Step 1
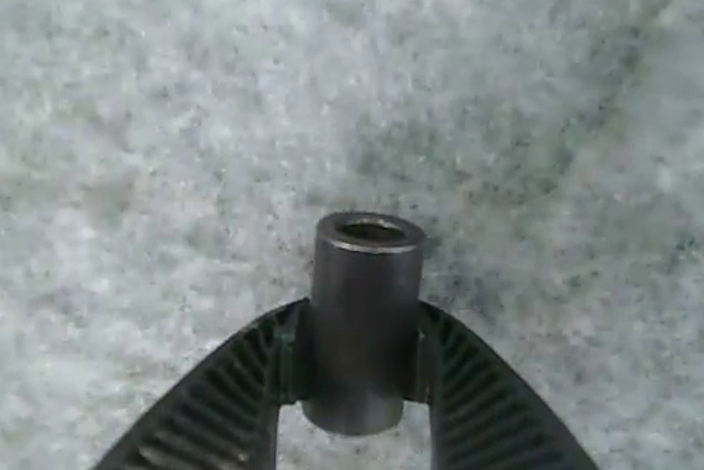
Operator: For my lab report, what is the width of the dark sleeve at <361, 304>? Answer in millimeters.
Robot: 18 mm.
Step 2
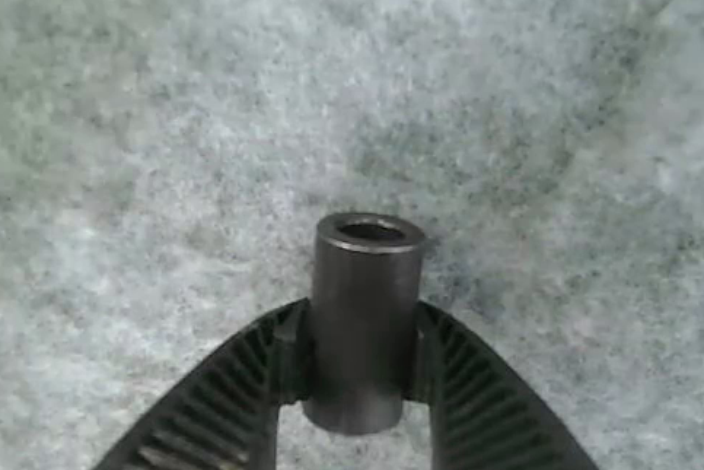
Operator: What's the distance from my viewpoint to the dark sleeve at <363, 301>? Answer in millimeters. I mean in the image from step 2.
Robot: 107 mm.
